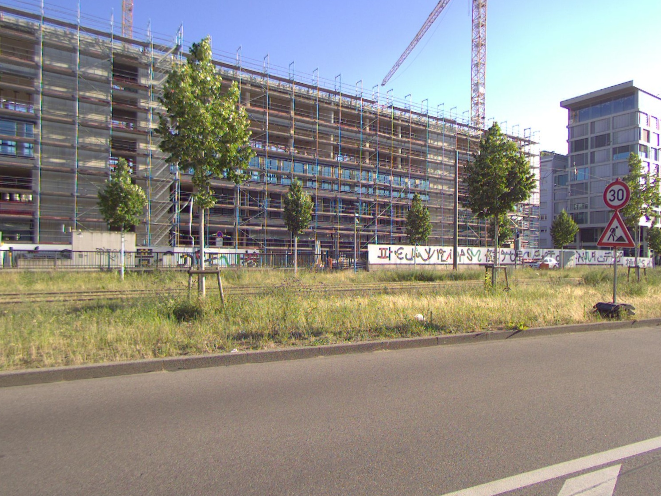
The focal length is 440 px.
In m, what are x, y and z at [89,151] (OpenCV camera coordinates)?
(-21.69, -8.38, 39.53)

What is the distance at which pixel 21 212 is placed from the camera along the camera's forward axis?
35459mm

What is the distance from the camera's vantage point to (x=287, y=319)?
8004mm

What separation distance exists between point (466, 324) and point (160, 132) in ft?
23.7

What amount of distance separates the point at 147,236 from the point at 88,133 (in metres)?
10.1

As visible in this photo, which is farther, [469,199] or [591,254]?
[591,254]

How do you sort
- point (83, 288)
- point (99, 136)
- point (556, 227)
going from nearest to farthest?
point (83, 288)
point (99, 136)
point (556, 227)

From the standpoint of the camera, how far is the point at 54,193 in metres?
38.2

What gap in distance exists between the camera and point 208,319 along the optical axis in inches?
305

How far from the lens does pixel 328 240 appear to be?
52.5m

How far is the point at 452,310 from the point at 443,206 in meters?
56.4

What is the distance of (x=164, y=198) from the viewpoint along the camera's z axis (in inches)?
1619

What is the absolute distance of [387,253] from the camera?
49.0 m

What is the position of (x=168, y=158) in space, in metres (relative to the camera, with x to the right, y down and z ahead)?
(-3.54, -1.88, 9.63)

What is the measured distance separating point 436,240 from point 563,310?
5475 cm

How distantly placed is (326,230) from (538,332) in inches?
1785

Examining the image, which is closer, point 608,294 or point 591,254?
point 608,294

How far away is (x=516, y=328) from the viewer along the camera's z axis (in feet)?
24.7

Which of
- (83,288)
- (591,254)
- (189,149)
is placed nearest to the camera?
(189,149)

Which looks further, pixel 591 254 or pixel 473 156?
pixel 591 254

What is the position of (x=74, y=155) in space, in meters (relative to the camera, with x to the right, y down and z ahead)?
(-22.65, -7.86, 38.92)

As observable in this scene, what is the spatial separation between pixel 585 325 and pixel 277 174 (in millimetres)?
43359

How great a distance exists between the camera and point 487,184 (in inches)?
590
